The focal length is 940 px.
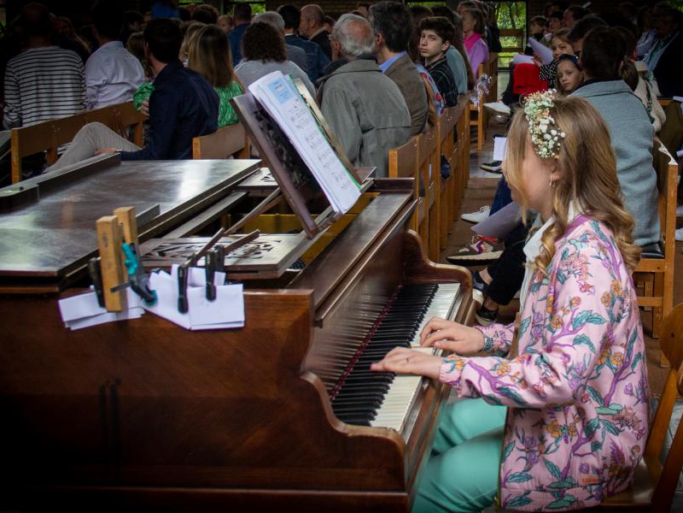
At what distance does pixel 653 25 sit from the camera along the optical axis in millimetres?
10445

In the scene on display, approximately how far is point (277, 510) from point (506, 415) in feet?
2.09

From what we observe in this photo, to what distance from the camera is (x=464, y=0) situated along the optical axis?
11.2 metres

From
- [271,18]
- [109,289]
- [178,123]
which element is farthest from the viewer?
[271,18]

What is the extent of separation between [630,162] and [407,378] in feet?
7.74

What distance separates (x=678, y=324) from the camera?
7.55 ft

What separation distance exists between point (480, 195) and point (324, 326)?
6.38 meters

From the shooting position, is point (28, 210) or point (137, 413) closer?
point (137, 413)

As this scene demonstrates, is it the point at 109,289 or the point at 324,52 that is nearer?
the point at 109,289

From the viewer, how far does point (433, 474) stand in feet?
7.06

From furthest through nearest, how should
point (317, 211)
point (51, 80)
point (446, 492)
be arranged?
1. point (51, 80)
2. point (317, 211)
3. point (446, 492)

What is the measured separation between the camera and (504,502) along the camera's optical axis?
2.07 meters

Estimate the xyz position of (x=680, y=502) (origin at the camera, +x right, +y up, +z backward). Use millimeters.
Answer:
(1110, -805, -3046)

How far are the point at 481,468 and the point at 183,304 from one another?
0.82 meters

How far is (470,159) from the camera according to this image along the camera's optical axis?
949cm

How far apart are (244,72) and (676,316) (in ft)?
14.1

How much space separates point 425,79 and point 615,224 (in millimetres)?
3754

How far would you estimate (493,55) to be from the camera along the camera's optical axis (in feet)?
43.0

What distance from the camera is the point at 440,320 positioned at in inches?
93.2

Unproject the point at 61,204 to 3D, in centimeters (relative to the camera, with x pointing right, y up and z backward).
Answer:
(-73, 14, -250)

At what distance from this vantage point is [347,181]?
89.9 inches

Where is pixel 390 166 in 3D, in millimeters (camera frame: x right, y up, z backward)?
(209, 383, -3999)

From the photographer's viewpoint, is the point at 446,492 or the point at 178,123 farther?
the point at 178,123
